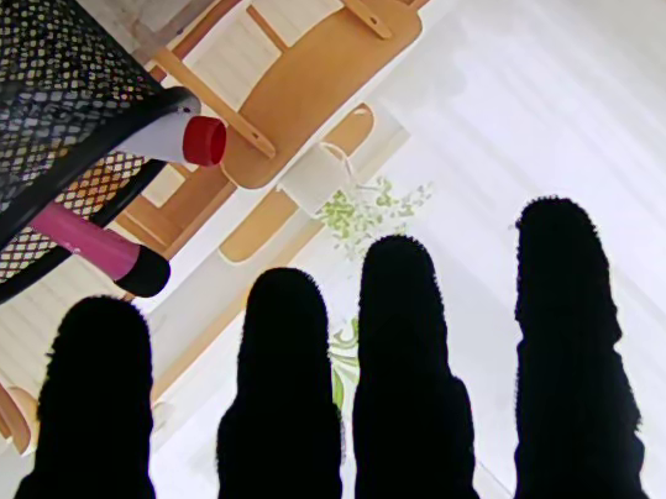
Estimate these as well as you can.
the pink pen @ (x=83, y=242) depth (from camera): 0.236 metres
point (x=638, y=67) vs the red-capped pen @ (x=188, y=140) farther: point (x=638, y=67)
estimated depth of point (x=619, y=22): 0.458 metres
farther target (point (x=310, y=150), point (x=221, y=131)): point (x=310, y=150)
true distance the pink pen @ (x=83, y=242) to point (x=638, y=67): 0.393 metres
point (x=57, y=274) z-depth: 0.511 metres
